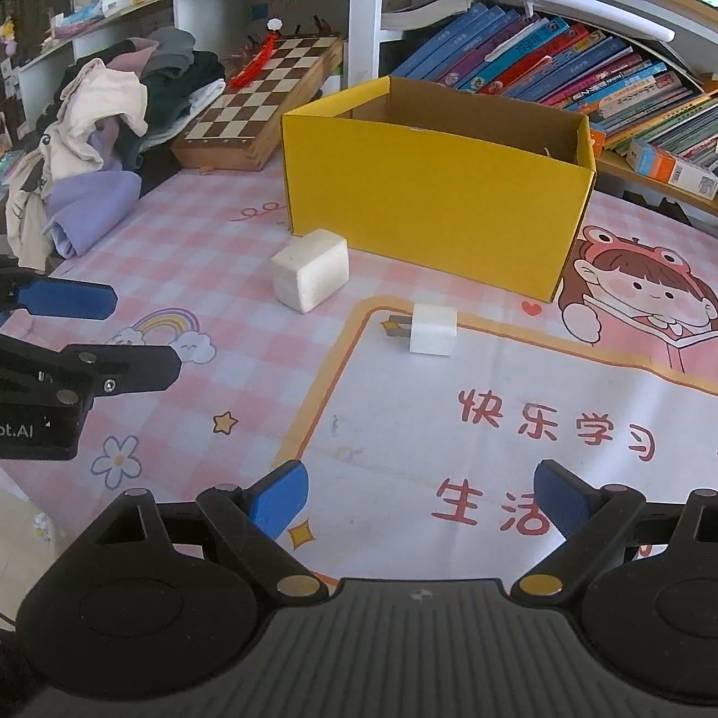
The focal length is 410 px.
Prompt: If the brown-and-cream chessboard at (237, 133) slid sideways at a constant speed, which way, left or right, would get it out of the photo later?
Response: right

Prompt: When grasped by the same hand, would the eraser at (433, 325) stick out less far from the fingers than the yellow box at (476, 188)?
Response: yes

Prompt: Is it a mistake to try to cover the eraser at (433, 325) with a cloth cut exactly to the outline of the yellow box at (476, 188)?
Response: no

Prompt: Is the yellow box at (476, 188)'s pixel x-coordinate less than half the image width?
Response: no

